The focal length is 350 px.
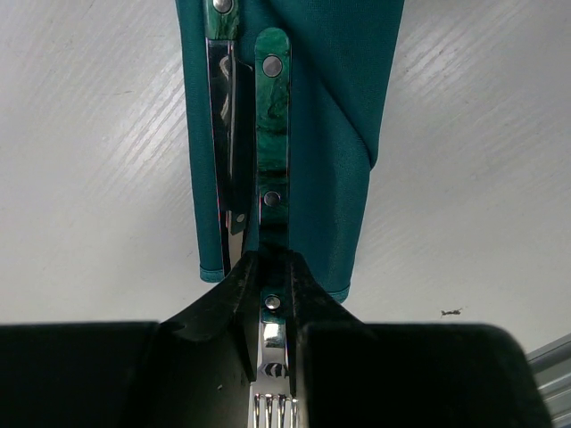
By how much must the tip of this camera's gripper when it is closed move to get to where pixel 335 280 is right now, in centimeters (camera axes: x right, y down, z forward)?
(3.1, 1.6, 3.1)

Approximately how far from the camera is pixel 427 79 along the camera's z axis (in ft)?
0.48

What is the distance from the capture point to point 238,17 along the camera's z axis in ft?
0.39

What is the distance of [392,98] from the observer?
151 mm

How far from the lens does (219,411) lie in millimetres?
61

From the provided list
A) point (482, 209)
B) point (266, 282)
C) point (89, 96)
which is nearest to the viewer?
point (266, 282)

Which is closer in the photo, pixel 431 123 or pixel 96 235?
pixel 431 123

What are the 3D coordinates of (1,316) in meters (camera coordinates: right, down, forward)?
(-0.182, 0.062, 0.219)

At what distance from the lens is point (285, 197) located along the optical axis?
0.411 feet

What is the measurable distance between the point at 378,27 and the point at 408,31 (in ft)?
0.08

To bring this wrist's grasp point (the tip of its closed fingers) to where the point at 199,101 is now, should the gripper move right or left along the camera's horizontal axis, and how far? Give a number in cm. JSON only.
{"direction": "left", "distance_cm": 2.9}

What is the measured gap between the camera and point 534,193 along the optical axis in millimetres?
174

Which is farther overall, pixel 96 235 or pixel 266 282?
pixel 96 235

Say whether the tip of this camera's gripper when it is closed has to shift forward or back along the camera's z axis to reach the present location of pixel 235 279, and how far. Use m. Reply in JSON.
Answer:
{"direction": "back", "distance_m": 0.044}

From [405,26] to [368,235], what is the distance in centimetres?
9.9

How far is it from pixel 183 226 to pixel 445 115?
139mm

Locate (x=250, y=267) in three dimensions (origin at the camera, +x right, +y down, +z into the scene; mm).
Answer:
(-13, 16, 117)

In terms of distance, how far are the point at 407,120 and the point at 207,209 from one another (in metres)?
0.10

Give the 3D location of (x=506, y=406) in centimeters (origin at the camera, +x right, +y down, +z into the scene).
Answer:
(1.8, 1.6, 2.9)

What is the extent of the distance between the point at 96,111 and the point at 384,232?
0.15 m

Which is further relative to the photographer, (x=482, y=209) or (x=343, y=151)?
(x=482, y=209)

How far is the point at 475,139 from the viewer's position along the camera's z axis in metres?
0.16

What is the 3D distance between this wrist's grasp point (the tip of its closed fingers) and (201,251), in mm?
43

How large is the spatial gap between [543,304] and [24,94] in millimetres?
299

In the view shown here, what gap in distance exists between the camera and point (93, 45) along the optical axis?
0.464 ft

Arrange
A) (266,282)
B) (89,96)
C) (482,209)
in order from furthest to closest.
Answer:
(482,209) → (89,96) → (266,282)

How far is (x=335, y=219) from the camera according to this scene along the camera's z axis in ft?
0.54
